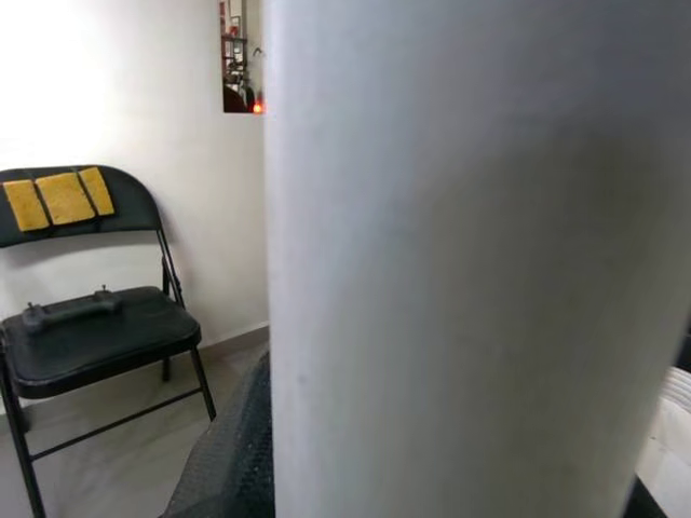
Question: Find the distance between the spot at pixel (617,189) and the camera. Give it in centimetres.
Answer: About 4.3 centimetres.

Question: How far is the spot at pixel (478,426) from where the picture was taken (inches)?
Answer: About 2.0 inches.

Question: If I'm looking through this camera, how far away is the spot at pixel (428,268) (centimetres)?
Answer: About 4.6 centimetres.

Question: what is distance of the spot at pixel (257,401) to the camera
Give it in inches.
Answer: About 2.5 inches.

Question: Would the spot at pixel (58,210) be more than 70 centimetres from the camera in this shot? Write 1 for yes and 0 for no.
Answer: 1

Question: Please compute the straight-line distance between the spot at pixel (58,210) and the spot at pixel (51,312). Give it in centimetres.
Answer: About 24.3 centimetres.

